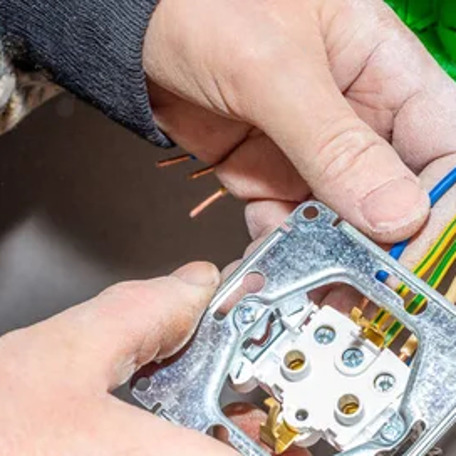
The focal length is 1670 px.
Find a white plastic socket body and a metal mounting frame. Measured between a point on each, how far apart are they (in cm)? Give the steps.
White plastic socket body: at (326, 378), depth ≈ 44.4 cm
Metal mounting frame: at (289, 287), depth ≈ 44.4 cm
Gap in the image plane ≈ 2.6 cm
Depth gap = 44.4 − 44.4 = 0.0 cm
Distance = √(gap in the image plane² + depth gap²) = √(2.6² + 0.0²) = 2.6 cm
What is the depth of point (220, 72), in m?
0.477
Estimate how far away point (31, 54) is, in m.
0.511
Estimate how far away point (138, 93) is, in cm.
49.6
